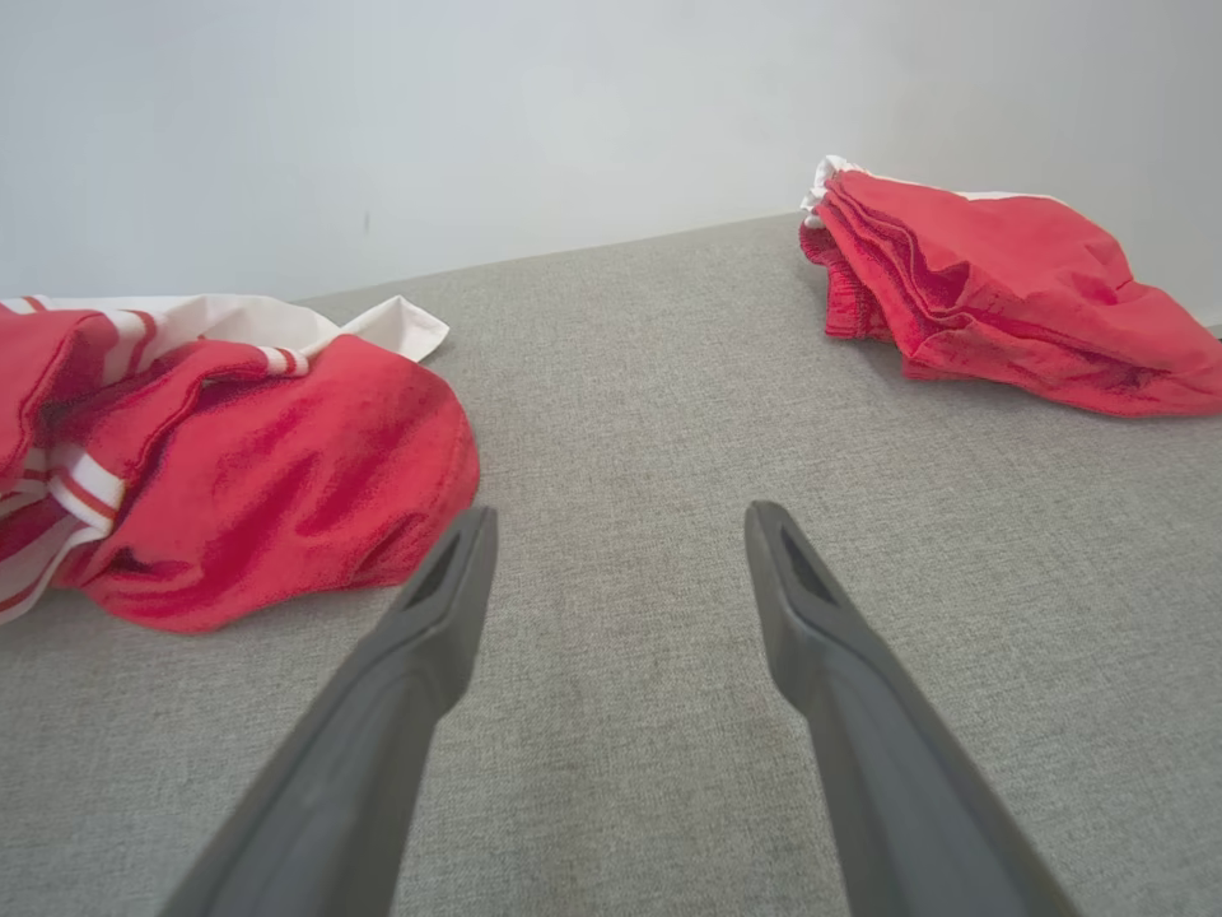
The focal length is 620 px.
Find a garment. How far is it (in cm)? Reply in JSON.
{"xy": [209, 473], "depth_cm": 18.4}
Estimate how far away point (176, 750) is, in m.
0.172
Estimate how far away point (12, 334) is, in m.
0.179
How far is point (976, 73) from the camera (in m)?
0.533
